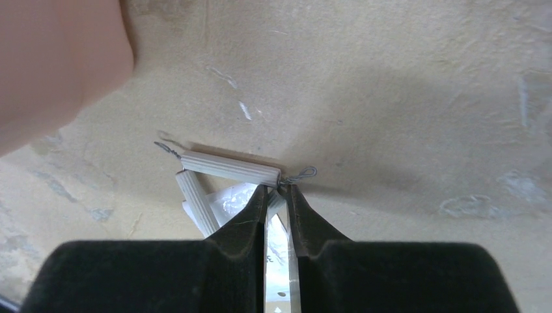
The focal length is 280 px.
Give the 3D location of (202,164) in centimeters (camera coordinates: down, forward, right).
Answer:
(0.2, 15.6, -4.4)

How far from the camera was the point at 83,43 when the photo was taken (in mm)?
107

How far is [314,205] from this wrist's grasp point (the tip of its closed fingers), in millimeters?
22

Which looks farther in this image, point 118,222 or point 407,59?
point 118,222

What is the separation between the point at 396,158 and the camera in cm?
12.9

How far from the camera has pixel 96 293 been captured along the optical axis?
0.031m

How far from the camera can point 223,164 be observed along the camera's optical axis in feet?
0.500

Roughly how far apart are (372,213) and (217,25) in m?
0.117

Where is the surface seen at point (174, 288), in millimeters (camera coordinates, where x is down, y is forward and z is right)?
(14, 32, -12)

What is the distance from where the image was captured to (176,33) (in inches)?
5.10

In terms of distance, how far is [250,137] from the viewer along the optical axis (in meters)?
0.146

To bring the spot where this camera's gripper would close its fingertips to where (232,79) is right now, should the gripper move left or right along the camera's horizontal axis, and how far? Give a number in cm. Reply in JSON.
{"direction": "left", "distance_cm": 2.1}

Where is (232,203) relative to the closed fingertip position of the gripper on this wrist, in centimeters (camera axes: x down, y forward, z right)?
(1.0, 1.9, -2.7)

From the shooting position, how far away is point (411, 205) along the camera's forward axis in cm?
13.9

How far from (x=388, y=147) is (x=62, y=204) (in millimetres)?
248

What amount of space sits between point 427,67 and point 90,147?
198mm

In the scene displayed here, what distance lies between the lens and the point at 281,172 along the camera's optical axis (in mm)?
151

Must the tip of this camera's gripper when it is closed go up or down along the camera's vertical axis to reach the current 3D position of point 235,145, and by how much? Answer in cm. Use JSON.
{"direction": "up", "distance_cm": 2.4}

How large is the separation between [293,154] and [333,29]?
60mm

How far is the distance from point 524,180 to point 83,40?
0.614ft

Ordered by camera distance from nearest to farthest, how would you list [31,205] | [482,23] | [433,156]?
[482,23] < [433,156] < [31,205]

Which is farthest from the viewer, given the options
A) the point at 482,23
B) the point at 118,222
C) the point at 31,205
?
the point at 31,205

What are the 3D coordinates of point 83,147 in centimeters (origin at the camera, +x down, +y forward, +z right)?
(-0.9, 18.4, -13.0)

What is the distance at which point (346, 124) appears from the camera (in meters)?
0.128

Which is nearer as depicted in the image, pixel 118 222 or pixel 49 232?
pixel 118 222

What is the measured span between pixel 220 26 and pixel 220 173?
0.073m
